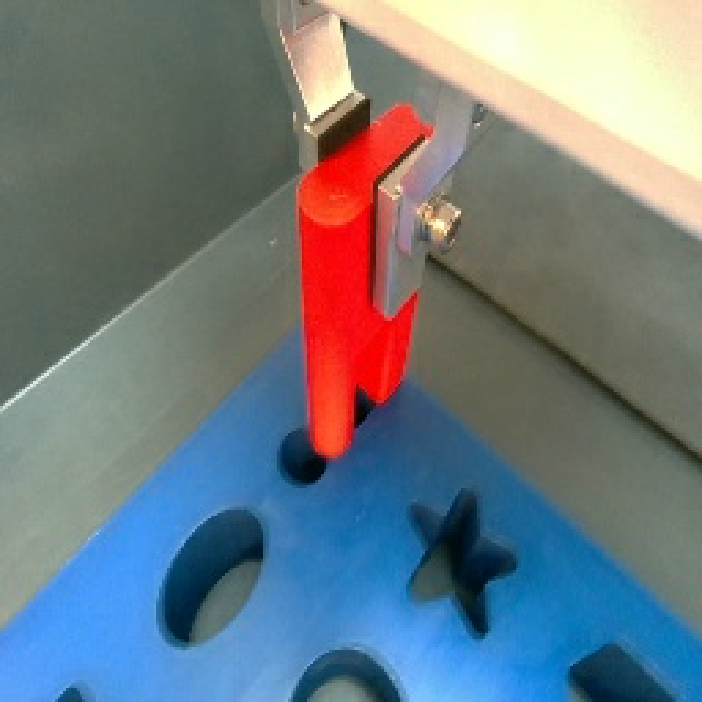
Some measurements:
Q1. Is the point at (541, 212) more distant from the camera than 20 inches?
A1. No.

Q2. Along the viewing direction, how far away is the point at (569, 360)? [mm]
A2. 283 millimeters.

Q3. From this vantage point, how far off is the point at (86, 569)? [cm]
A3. 16.5 centimeters.

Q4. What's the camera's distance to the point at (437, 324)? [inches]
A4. 11.7 inches.

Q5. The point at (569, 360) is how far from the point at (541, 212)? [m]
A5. 0.076 meters.

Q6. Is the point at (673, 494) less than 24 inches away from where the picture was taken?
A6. Yes.

